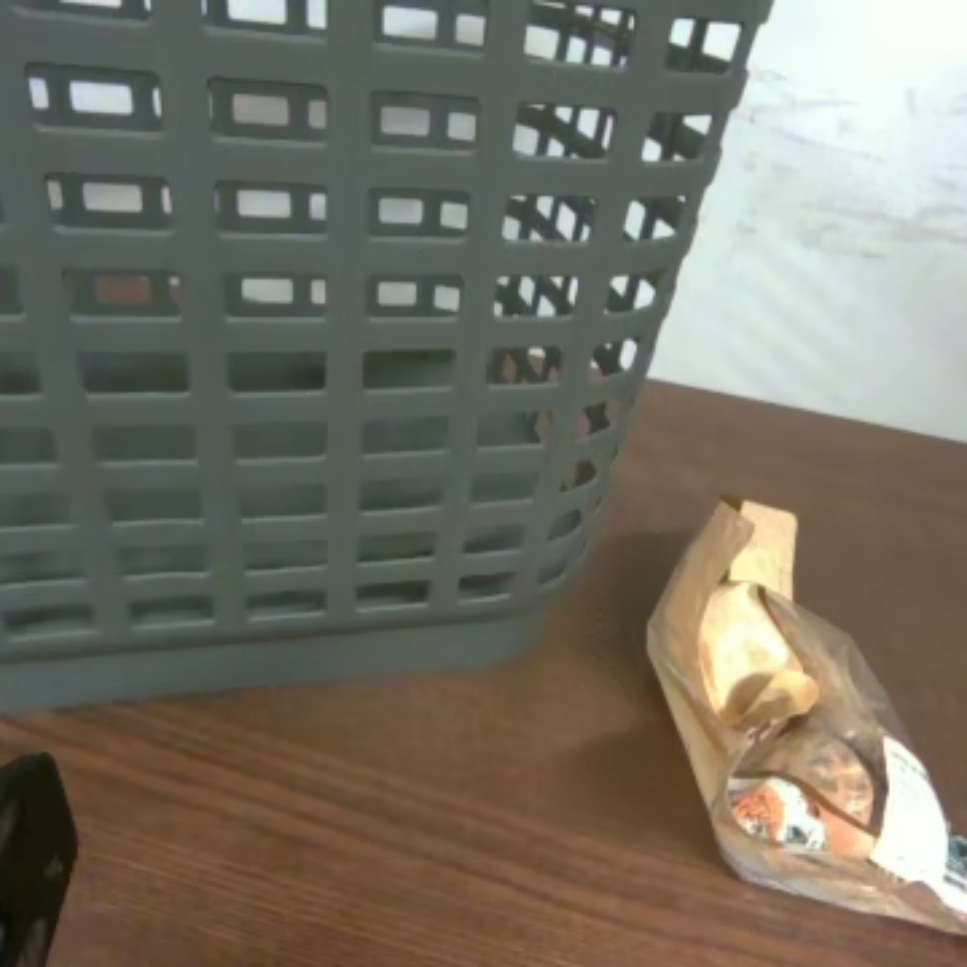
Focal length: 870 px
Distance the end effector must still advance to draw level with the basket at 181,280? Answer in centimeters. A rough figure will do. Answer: 14 cm.
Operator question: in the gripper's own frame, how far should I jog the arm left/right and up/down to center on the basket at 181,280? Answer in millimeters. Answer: 87 mm to the left, 27 mm up.
